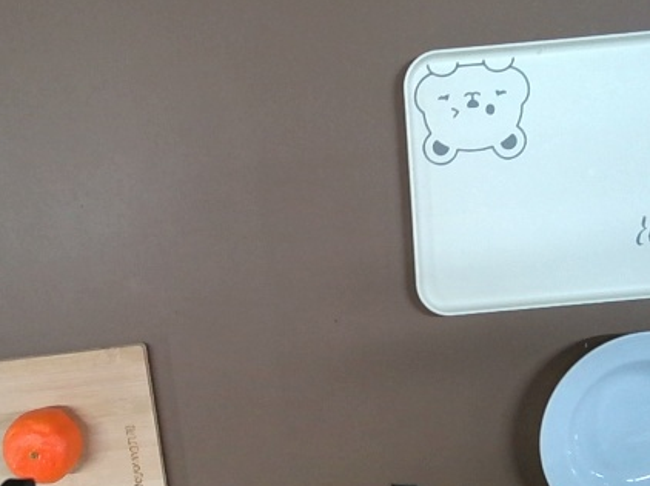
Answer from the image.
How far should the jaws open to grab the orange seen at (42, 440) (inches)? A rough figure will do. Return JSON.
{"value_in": 3}
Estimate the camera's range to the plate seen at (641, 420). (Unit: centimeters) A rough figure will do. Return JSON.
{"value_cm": 63}
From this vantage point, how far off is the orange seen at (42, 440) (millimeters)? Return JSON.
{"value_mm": 574}
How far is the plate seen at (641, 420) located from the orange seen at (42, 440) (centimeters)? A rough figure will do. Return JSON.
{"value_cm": 62}
